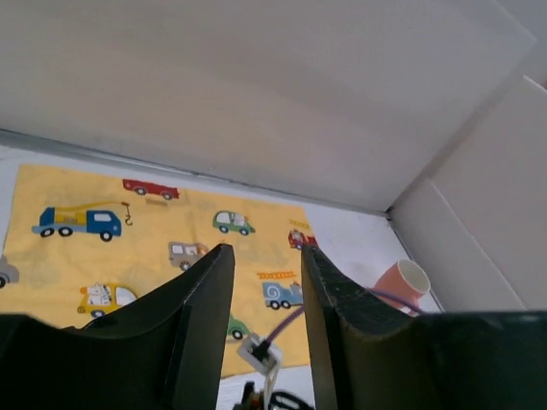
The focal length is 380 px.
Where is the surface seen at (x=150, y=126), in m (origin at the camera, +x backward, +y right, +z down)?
(-0.702, -0.229, -0.146)

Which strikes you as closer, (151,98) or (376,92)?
(151,98)

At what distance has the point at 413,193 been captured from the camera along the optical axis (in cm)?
107.6

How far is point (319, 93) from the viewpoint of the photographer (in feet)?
2.473

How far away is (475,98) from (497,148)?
0.131 m

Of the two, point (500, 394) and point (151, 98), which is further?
point (151, 98)

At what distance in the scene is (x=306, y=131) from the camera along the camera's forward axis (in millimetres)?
817

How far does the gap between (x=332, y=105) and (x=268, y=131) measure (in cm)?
14.3

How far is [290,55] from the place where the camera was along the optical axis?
26.61 inches

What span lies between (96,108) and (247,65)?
0.890 feet

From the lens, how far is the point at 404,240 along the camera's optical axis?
41.75 inches

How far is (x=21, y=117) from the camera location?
2.046 ft

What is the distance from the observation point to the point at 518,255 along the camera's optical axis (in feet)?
2.673

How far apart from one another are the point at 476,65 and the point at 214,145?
597 mm

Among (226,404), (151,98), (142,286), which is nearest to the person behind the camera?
(226,404)

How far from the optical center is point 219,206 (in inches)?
29.61

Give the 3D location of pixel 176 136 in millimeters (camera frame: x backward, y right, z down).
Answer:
(-735, -189, -133)

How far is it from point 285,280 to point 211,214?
189 mm

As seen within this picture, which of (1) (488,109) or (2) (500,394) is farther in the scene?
(1) (488,109)

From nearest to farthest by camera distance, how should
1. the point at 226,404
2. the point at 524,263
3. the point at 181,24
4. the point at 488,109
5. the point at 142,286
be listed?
the point at 226,404
the point at 142,286
the point at 181,24
the point at 524,263
the point at 488,109

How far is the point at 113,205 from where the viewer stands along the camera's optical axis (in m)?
0.622

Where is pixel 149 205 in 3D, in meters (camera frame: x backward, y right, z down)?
(-0.661, -0.217, 0.002)

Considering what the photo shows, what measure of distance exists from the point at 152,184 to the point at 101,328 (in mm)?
668
